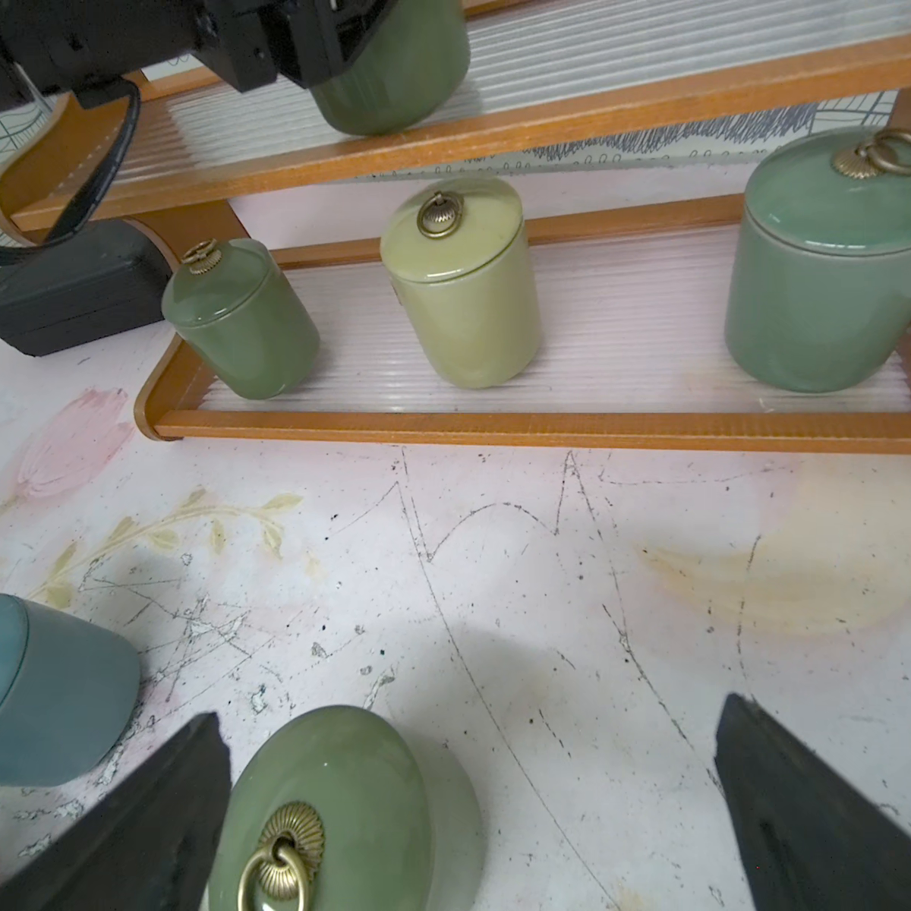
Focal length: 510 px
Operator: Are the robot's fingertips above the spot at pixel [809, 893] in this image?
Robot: Yes.
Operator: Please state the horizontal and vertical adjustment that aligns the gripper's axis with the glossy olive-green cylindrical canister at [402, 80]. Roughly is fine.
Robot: 1 inch left; 5 inches up.
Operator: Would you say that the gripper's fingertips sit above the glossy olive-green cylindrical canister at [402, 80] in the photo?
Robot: No.
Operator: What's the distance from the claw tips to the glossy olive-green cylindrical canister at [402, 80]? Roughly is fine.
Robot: 9 inches.
